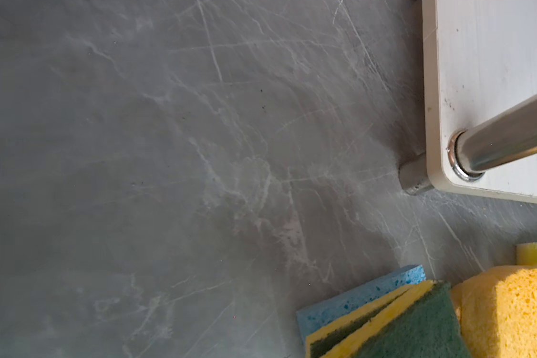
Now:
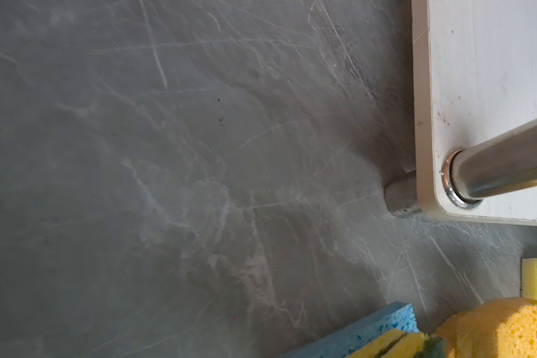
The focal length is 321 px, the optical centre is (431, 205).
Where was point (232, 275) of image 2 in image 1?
[274, 235]
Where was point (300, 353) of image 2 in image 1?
[330, 300]
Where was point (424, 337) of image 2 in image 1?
[433, 282]
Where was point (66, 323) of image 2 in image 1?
[151, 264]
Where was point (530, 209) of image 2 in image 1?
[527, 185]
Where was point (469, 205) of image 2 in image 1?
[471, 178]
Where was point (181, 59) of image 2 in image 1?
[232, 57]
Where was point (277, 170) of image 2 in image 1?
[308, 150]
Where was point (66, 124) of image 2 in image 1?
[148, 109]
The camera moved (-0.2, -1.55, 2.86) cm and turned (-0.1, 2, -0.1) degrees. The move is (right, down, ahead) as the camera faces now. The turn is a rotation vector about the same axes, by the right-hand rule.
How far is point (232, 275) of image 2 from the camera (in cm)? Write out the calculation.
In image 1: (274, 235)
Lens distortion: small
Corrected for the turn = (274, 235) rotated by (0.1, -2, 0.1) degrees = (260, 235)
Parallax in y = 235 − 275 = -40 px
Pixels from centre = 235 − 205 = 30 px
Depth = (focal length × move down − pixels from centre × move ahead) ÷ parallax = (321 × (-1.55) − 30 × 2.86) ÷ (-40) = (-497.55 − 85.8) ÷ (-40) = -583.35 ÷ (-40) = 14.6 cm
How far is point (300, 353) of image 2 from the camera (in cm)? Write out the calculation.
In image 1: (330, 300)
Lens distortion: small, but non-square pixels can throw off triangulation
Estimated depth ≈ 15.2 cm
